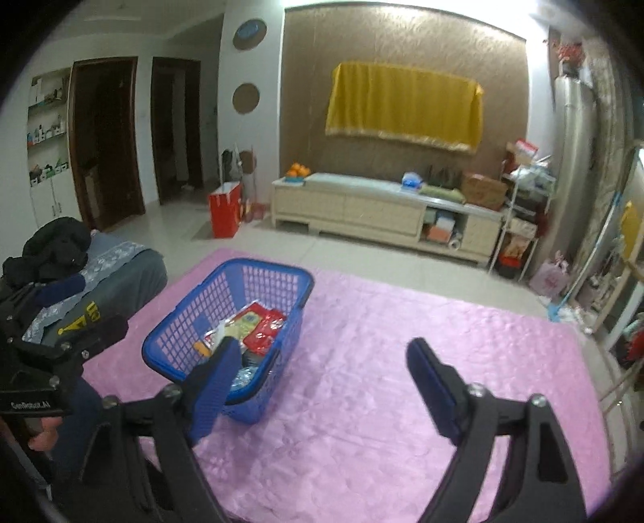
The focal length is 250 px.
[request] Which of these two is further from the camera: the point at (397, 406), the point at (423, 436)?
[reply] the point at (397, 406)
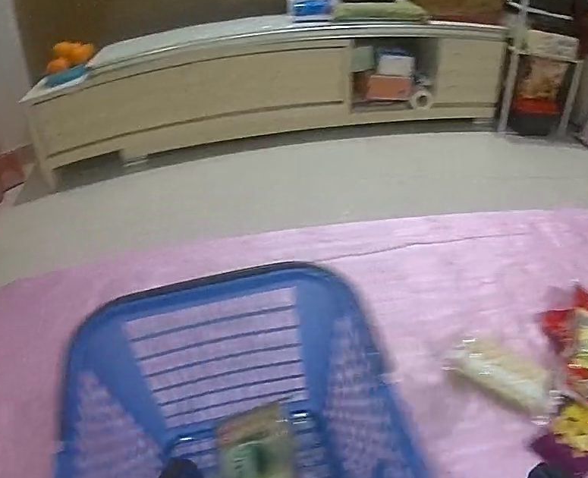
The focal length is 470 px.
[request] Which of these two is further from the camera: the point at (148, 337), the point at (420, 177)?
[reply] the point at (420, 177)
